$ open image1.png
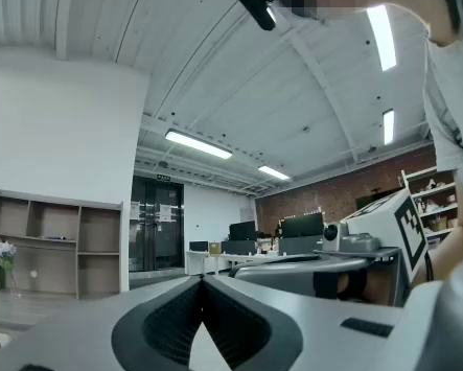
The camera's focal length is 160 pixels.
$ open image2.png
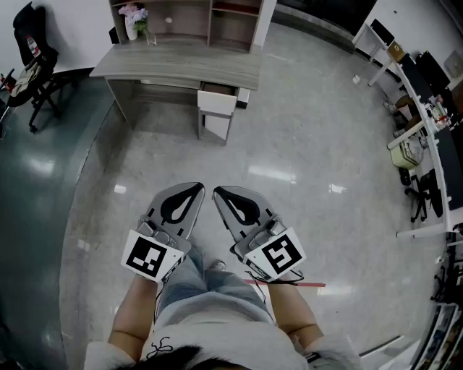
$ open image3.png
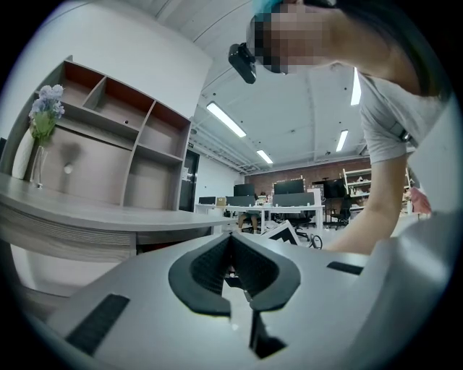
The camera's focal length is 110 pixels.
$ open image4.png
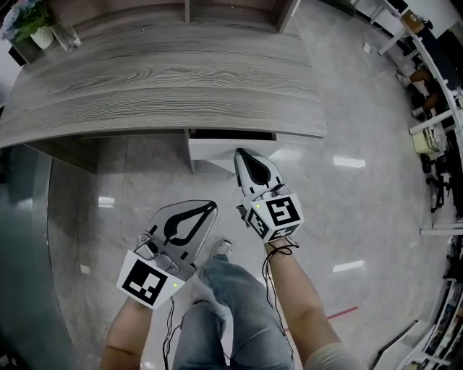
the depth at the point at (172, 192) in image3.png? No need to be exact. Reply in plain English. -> The depth of the point at (172, 192) in image3.png is 0.6m.
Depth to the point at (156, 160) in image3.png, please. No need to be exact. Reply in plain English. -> The point at (156, 160) in image3.png is at a depth of 0.5m.
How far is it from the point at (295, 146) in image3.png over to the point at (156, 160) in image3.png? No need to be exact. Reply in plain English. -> From the point at (295, 146) in image3.png to the point at (156, 160) in image3.png it is 4.5m.
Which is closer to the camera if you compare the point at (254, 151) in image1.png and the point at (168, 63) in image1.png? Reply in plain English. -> When the point at (254, 151) in image1.png and the point at (168, 63) in image1.png are compared by distance to the camera, the closer is the point at (168, 63) in image1.png.
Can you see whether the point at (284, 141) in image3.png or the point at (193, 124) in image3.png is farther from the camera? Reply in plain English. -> Given the point at (284, 141) in image3.png and the point at (193, 124) in image3.png, the farther one from the lens is the point at (284, 141) in image3.png.
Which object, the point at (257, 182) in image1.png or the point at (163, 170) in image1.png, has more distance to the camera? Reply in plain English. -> Of the point at (257, 182) in image1.png and the point at (163, 170) in image1.png, the one farther from the camera is the point at (257, 182) in image1.png.
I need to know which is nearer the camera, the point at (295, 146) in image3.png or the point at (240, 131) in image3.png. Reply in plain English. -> Checking the point at (295, 146) in image3.png against the point at (240, 131) in image3.png, the one with less depth is the point at (240, 131) in image3.png.
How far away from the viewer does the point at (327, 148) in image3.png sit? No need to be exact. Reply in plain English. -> The distance between the lens and the point at (327, 148) in image3.png is 3.4m.
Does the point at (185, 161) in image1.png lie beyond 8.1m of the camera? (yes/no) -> No
